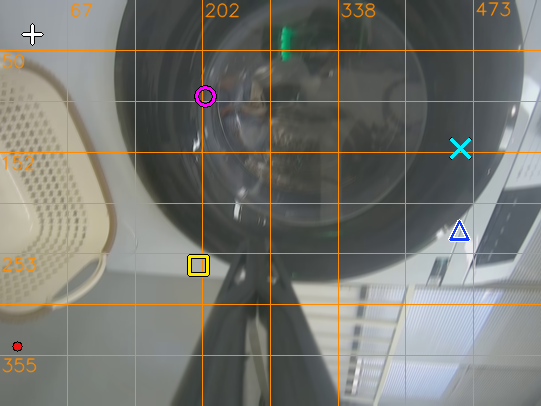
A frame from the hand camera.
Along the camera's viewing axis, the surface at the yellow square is 0.54 m out.
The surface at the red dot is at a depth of 0.42 m.
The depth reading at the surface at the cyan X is 0.32 m.
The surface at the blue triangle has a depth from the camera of 0.42 m.
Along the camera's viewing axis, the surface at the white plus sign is 0.35 m out.
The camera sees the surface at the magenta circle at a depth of 0.37 m.
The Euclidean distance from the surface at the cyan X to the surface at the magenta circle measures 0.32 m.
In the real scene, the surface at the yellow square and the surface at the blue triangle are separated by 0.45 m, point to point.
